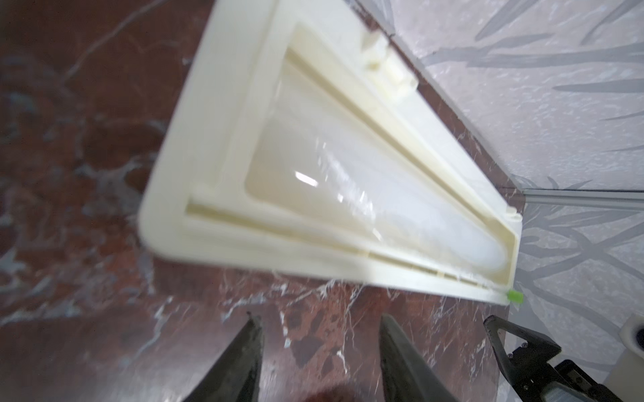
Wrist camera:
Prompt: Work out whether the spot at pixel x=472, y=94 or the spot at pixel x=512, y=126 is the more distant one.
Response: The spot at pixel x=512, y=126

Prompt: Estimate the camera's range to the spot at pixel x=96, y=40. No need to be exact. Say it as you would aloud.
Response: Ten centimetres

Prompt: How far apart, point to point, are the spot at pixel x=472, y=94 and the spot at pixel x=106, y=61? No need to be exact. Say it as you would aloud.
Response: Thirty-nine centimetres

Prompt: Is the spot at pixel x=464, y=35 less than 40 centimetres out from the lens?
Response: Yes

Prompt: Depth-wise, the spot at pixel x=288, y=285 or the spot at pixel x=106, y=61: which comes first?
Response: The spot at pixel x=106, y=61

Prompt: From the spot at pixel x=96, y=40, how far is the spot at pixel x=288, y=285? No need to be exact. Say it as you would aloud.
Response: Sixteen centimetres

